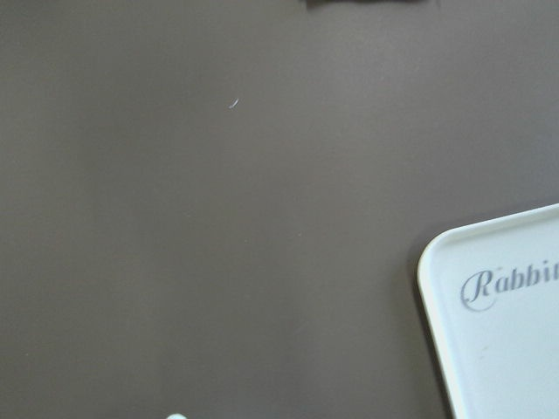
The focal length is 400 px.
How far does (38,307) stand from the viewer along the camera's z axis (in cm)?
34.3

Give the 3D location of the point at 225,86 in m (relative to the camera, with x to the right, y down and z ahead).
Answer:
(-0.048, -0.105, 0.351)

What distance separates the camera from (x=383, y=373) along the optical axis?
0.302 metres

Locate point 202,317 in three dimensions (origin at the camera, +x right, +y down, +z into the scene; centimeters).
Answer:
(-6.3, 8.8, 32.5)

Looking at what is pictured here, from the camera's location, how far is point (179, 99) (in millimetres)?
354

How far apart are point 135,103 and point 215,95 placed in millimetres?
73

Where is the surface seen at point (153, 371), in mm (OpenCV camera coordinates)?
(-102, 131, 323)

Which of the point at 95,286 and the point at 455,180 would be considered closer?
the point at 455,180

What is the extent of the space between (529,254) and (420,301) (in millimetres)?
87

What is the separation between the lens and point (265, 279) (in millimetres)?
323

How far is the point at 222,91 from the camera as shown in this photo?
13.80 inches

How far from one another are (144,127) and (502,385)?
34.8cm

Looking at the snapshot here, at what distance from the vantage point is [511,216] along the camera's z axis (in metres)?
0.295

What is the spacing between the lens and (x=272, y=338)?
0.315 m

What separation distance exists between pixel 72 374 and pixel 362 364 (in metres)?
0.234

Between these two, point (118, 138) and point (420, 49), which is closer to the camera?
point (420, 49)

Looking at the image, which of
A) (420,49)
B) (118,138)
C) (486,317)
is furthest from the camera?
(118,138)

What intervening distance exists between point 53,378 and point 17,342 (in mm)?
46

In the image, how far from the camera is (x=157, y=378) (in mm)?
322

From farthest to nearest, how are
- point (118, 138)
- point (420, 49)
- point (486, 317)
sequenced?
point (118, 138) → point (420, 49) → point (486, 317)

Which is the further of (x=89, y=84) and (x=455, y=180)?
(x=89, y=84)

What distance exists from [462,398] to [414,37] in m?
0.284

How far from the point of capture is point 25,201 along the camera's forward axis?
0.359m
